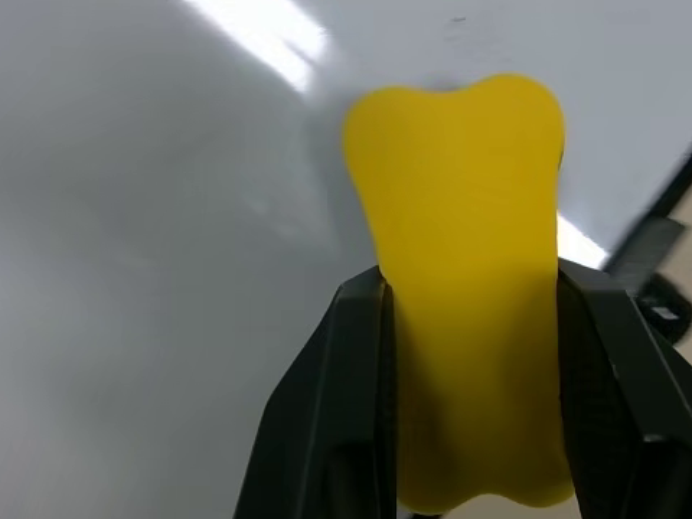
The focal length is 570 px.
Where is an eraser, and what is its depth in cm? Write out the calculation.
Location: (463, 277)
Endpoints: (448, 91), (494, 493)
Apparent size = √((494 - 448)² + (493 - 91)²) = 405 px
Real size ≈ 6.3 cm
Distance from the camera = focal length · real size / apparent size = 570 · 6.3 / 405 = 8.9 cm
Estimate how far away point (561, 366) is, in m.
0.085
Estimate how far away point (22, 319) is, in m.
0.108
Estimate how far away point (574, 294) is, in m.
0.081
